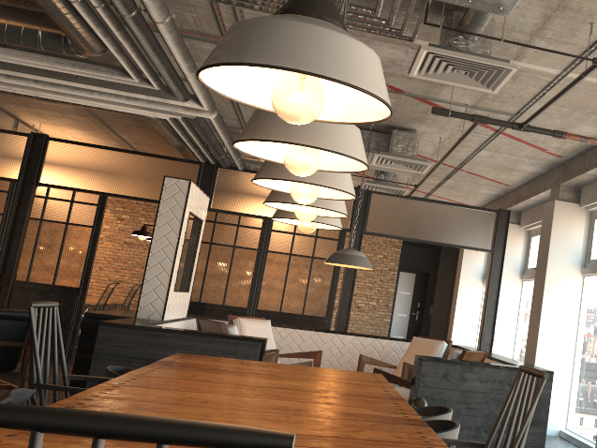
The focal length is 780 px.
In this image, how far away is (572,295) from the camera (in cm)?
859

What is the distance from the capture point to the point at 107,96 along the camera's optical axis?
7746 mm

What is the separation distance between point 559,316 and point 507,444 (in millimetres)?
6080

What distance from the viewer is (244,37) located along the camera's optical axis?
4.71ft

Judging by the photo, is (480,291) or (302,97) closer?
(302,97)

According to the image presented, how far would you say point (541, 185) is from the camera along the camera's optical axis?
31.6ft

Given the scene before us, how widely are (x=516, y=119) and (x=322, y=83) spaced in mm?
5771

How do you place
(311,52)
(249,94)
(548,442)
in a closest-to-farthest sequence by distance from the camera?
1. (311,52)
2. (249,94)
3. (548,442)

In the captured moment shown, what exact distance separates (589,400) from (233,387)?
568 centimetres

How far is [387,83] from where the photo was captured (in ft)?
22.5

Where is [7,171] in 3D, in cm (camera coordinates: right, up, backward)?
(-333, 65, -1087)

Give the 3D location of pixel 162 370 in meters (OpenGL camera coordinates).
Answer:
(-0.56, -0.65, -3.81)

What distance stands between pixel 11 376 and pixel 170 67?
4.59 meters

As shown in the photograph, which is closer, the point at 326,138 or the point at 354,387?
the point at 326,138

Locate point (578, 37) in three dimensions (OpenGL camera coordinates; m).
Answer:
(1.79, 1.23, -4.84)

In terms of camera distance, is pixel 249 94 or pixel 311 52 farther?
pixel 249 94

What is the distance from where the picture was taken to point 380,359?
9.81 meters

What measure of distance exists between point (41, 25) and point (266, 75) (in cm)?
523

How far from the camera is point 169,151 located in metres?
12.9

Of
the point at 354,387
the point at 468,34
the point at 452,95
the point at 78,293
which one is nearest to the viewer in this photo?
the point at 354,387

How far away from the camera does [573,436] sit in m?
8.03

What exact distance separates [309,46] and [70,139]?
12.5 meters

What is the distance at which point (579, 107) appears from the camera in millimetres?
6349
